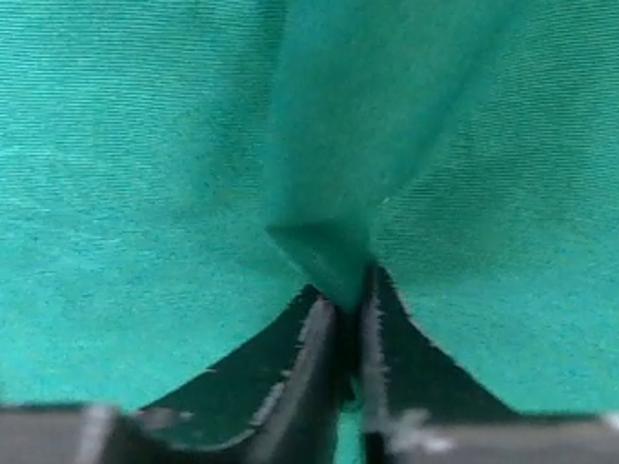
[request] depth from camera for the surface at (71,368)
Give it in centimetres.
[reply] Looks like 17.3 centimetres.
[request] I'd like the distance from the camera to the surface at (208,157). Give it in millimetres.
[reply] I'd say 132 millimetres.
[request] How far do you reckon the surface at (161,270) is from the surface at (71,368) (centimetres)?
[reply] Just about 4.0 centimetres.
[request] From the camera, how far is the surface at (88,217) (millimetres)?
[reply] It's roughly 142 millimetres from the lens.
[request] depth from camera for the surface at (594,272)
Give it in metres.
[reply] That's 0.144 metres.
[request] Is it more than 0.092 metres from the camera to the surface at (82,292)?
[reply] Yes.
